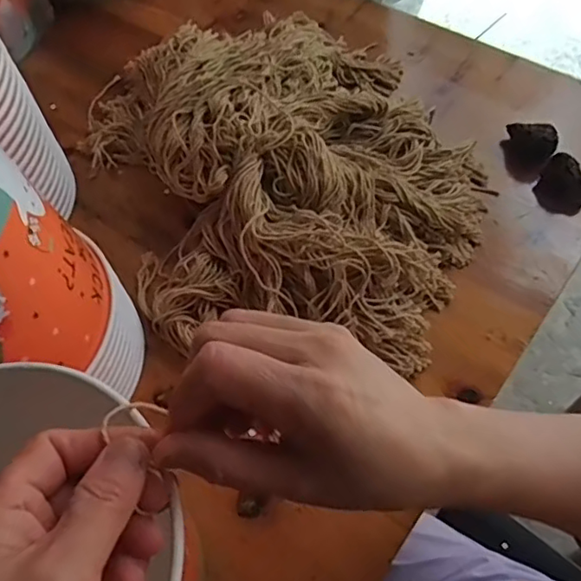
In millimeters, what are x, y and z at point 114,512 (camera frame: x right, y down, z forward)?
(-61, 77, 197)

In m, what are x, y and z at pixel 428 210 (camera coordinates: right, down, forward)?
(0.102, -0.059, 0.417)

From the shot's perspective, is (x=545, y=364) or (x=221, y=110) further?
(x=545, y=364)

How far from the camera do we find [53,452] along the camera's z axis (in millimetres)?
216

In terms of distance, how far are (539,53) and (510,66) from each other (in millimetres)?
1380

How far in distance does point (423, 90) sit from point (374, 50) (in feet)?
0.205

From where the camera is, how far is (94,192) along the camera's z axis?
0.486 meters

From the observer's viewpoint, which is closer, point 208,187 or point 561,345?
point 208,187

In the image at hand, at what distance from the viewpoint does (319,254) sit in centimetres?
38.1

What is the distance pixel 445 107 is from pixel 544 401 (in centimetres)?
73.4

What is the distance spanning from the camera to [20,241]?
0.883ft

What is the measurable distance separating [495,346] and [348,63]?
303 mm

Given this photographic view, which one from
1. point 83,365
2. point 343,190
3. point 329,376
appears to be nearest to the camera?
point 329,376

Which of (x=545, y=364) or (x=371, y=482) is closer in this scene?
(x=371, y=482)

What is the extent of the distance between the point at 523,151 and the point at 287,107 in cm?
19.8

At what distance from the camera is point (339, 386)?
0.206 m

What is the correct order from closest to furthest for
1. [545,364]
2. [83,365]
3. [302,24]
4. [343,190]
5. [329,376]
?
[329,376] < [83,365] < [343,190] < [302,24] < [545,364]

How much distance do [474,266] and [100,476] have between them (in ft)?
1.049

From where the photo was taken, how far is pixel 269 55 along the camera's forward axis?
480 mm

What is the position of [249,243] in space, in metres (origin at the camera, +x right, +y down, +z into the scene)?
(-0.028, -0.032, 0.390)

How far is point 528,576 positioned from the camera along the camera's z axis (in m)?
0.472

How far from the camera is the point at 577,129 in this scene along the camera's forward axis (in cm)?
48.3

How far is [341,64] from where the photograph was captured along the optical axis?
0.528 meters
